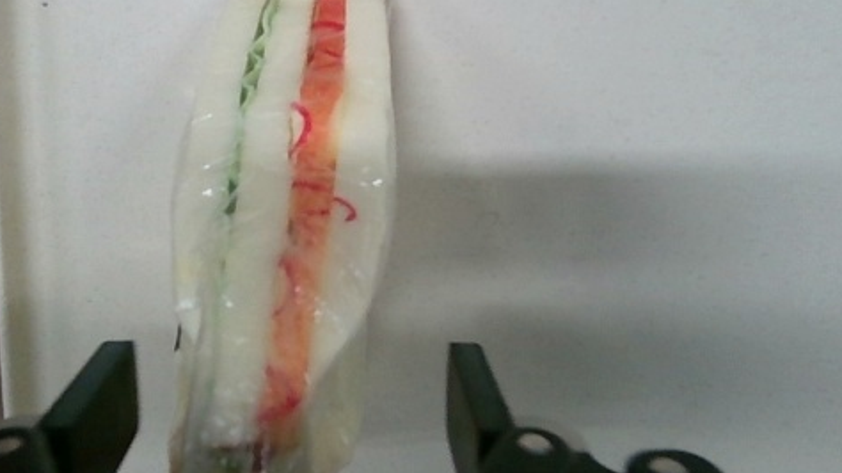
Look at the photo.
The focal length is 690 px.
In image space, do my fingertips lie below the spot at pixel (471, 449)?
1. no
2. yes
1
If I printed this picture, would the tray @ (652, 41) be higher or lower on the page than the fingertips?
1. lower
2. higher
2
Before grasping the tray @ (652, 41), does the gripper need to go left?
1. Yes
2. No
2
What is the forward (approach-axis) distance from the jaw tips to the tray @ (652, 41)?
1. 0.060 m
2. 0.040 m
1
